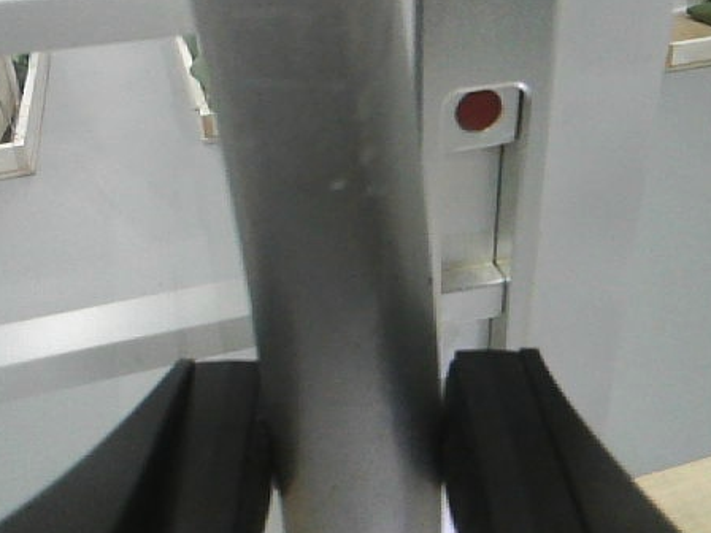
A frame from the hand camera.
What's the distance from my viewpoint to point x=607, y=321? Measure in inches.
10.8 inches.
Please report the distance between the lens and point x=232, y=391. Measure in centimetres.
10.6 centimetres.
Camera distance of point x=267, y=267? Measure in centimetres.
9.4 centimetres.
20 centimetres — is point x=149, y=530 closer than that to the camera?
Yes.
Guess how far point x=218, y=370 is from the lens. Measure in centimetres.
11.1 centimetres.
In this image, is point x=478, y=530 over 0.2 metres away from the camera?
No.
